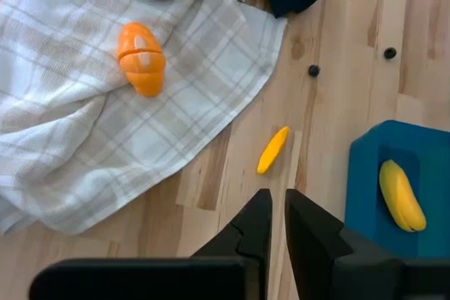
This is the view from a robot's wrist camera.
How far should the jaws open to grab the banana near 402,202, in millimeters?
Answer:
34
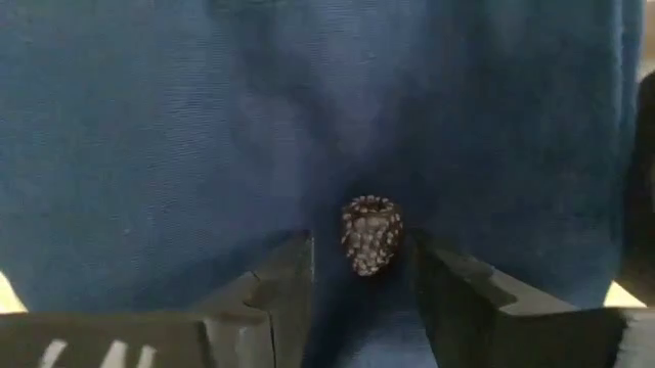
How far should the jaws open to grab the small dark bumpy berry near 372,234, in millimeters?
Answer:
18
